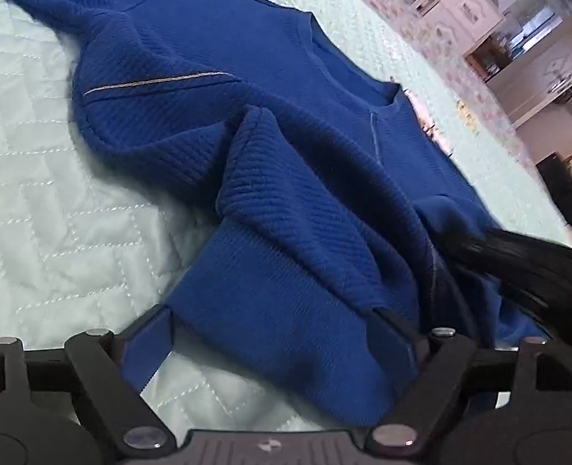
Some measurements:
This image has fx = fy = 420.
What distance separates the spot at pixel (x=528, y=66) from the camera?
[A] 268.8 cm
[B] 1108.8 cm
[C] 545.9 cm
[A]

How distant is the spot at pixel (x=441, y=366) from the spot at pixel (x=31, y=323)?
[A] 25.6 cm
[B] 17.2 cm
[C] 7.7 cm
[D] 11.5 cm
[D]

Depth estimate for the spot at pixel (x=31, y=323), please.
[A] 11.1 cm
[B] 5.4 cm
[A]

